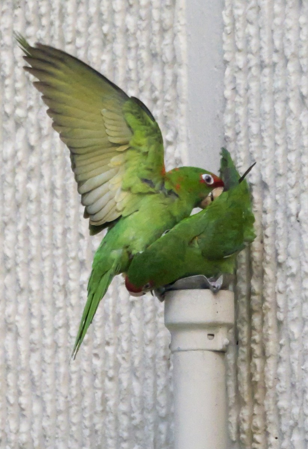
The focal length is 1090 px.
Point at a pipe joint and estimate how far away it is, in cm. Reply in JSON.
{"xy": [199, 319], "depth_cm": 99.1}
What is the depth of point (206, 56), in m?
1.166
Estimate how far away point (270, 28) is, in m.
1.098
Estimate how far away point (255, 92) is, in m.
1.106
